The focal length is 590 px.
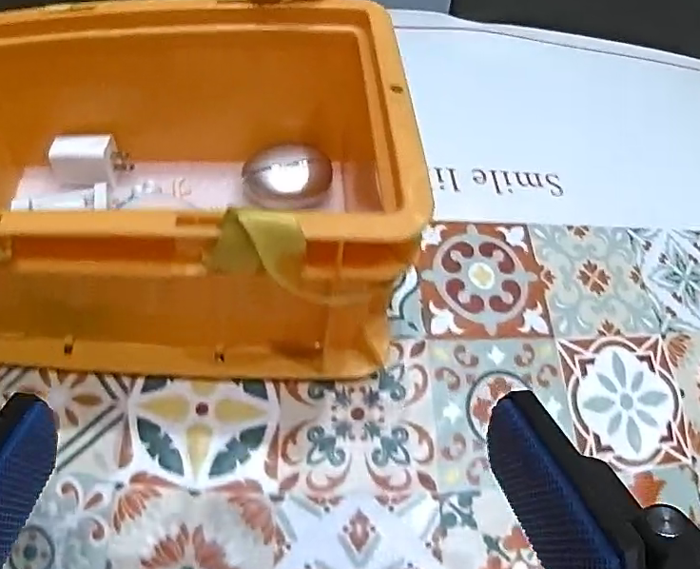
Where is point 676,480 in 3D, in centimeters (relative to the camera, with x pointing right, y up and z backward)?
(22.0, -13.2, -33.2)

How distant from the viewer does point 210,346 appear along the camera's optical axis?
339 millimetres

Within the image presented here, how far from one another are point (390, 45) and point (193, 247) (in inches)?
6.67

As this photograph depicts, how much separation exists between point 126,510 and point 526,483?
0.864 feet

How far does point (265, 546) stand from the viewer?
0.294 meters

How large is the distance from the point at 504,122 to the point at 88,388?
1.337 ft

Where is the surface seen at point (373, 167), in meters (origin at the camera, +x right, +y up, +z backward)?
(0.012, 0.058, -0.290)

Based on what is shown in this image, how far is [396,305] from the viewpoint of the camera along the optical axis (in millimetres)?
388

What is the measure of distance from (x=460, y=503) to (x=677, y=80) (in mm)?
563

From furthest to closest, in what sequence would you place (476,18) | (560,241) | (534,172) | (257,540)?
(476,18)
(534,172)
(560,241)
(257,540)

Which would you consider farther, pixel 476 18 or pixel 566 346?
pixel 476 18

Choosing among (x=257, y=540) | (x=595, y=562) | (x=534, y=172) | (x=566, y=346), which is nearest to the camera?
(x=595, y=562)

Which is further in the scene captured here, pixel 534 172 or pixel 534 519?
pixel 534 172

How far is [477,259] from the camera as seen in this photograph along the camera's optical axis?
417mm

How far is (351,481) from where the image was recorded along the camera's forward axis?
1.050 ft

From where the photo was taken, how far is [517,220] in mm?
442

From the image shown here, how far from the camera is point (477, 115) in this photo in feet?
1.667

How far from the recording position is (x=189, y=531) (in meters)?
0.293

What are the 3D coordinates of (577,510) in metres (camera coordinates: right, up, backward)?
(0.037, -0.036, -0.084)

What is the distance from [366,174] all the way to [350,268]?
0.080 meters

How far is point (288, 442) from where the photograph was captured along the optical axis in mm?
329

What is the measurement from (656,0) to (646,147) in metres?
0.256

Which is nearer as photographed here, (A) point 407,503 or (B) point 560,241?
(A) point 407,503
